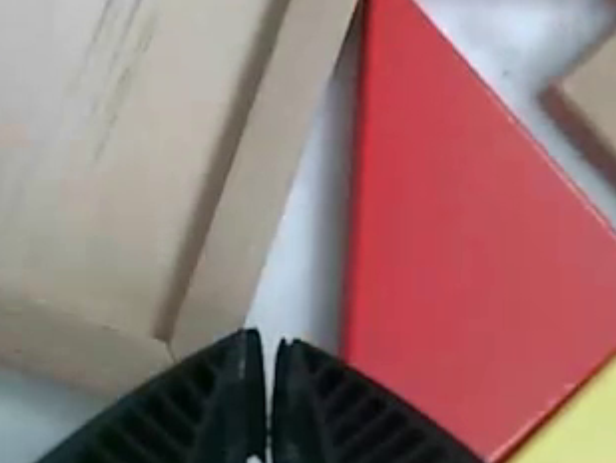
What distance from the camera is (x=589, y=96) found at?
13.7 centimetres

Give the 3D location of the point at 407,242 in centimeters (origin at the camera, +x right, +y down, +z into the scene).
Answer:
(1.5, 0.2, 13.2)

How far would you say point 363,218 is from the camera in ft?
0.433

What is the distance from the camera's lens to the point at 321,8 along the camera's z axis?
129mm

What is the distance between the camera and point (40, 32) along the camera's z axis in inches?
5.14

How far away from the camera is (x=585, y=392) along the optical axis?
0.131 meters

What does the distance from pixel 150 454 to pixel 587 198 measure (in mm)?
75

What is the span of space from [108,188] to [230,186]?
0.69 inches

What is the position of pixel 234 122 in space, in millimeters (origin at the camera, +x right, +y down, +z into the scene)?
(-11, -16, 132)

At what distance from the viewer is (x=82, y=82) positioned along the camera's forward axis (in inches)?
5.13

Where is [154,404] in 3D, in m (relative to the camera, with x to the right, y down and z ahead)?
(-0.019, 0.021, 0.110)

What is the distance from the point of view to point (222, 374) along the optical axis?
11.3cm

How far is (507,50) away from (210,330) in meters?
0.065

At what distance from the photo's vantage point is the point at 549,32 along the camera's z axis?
0.144 metres

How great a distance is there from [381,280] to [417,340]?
0.033 ft

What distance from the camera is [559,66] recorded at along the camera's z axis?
0.144 metres

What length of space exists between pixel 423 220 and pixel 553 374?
0.030 metres
